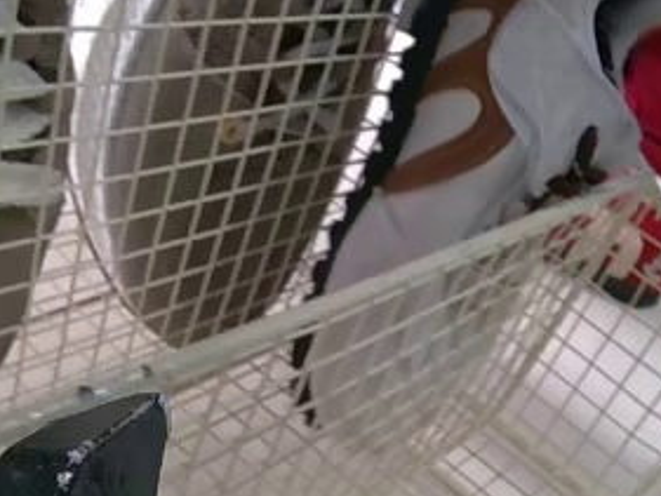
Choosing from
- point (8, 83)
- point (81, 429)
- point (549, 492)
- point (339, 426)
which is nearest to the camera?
point (81, 429)

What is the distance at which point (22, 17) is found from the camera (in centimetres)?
18.3

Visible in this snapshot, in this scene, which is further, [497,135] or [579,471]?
[579,471]

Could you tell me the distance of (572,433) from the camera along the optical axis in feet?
1.347

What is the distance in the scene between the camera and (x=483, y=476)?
370 millimetres

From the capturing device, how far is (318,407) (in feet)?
0.863

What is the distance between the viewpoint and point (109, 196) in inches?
10.86

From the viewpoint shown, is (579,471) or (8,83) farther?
(579,471)

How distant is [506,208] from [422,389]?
0.218 ft

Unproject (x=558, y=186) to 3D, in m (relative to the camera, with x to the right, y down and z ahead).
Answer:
(0.061, -0.016, 0.250)

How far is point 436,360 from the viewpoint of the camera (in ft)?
0.912

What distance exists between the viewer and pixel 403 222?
25.4 cm

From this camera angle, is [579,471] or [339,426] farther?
[579,471]

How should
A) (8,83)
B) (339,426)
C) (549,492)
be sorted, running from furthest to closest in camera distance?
(549,492)
(339,426)
(8,83)

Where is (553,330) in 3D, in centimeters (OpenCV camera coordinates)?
(8.1, 3.0, 33.3)

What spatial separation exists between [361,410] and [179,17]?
0.382 feet

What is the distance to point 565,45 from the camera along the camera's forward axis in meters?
0.240

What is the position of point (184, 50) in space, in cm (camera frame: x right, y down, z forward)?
(-3.9, -5.2, 25.6)

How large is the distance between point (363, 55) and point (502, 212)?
59mm

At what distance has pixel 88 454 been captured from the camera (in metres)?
0.074

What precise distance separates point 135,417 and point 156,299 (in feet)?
0.682

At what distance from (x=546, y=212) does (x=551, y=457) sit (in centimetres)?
18.9

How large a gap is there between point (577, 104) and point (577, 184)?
0.86 inches
